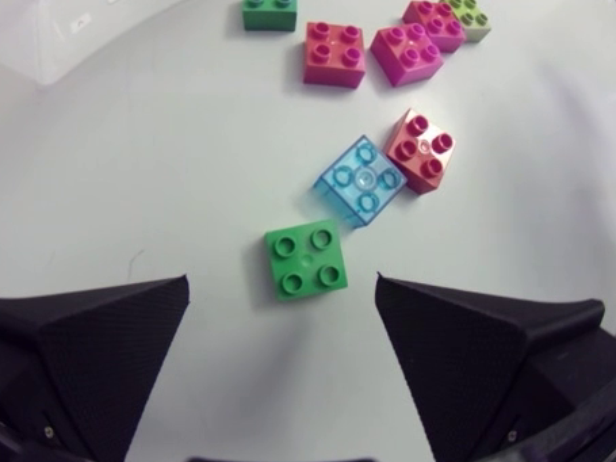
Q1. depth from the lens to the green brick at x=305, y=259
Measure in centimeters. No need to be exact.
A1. Looks like 14cm.

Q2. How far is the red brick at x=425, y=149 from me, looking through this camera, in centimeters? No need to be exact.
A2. About 15cm.

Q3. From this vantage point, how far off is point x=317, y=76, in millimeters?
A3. It's about 150mm away.

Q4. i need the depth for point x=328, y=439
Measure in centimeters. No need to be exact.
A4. Depth: 15cm.

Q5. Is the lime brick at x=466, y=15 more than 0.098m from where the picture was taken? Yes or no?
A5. yes

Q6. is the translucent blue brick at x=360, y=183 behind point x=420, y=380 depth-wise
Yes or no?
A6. yes

